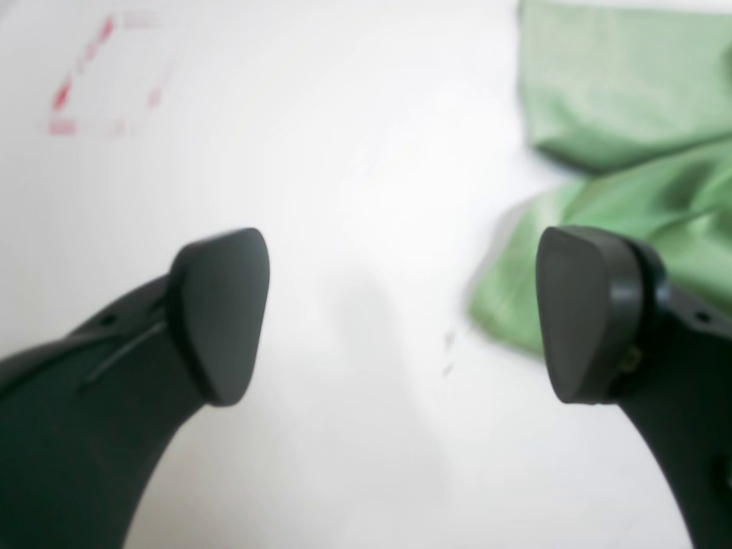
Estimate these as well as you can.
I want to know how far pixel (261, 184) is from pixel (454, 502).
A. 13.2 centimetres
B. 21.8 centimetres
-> B
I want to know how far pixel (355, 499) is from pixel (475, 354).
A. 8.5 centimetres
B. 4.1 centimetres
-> A
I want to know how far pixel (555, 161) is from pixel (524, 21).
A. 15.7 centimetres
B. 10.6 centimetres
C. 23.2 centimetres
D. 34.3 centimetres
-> A
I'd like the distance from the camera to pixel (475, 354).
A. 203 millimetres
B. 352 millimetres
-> A
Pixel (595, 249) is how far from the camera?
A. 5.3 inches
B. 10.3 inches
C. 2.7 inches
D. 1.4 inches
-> C
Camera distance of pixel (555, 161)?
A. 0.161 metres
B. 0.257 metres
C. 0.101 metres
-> B
